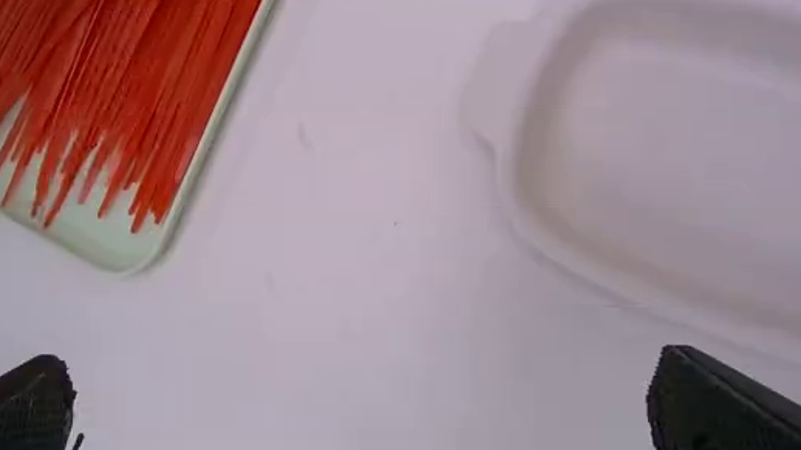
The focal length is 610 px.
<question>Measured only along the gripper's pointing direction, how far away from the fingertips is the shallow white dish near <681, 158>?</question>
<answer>0.198 m</answer>
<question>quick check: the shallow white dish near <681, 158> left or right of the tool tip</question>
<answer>Right</answer>
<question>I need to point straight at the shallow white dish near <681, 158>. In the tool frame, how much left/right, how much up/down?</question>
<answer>0.157 m right and 0.055 m down</answer>
